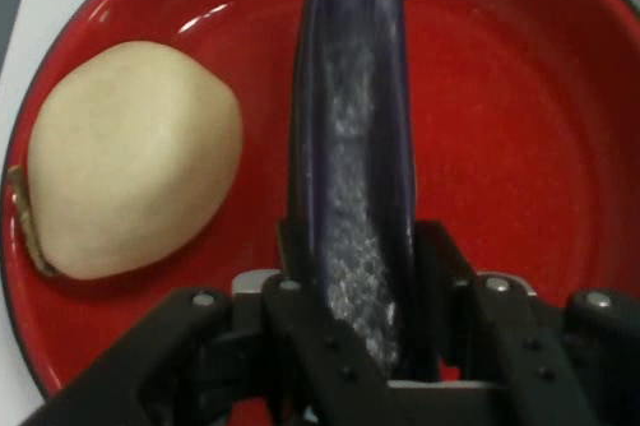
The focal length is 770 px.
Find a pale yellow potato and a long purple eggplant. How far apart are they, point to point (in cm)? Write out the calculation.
Pale yellow potato: at (134, 157), depth ~ 25.2 cm
Long purple eggplant: at (360, 84), depth ~ 18.4 cm
Difference across the image ~ 6.6 cm
Depth difference = 25.2 - 18.4 = 6.8 cm
Straight-line distance = sqrt(difference across the image**2 + depth difference**2) = sqrt(6.6**2 + 6.8**2) = 9.5 cm
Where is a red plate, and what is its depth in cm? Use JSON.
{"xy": [539, 111], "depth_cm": 28.6}
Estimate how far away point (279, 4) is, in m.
0.327
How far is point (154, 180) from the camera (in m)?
0.253
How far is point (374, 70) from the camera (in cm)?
18.5
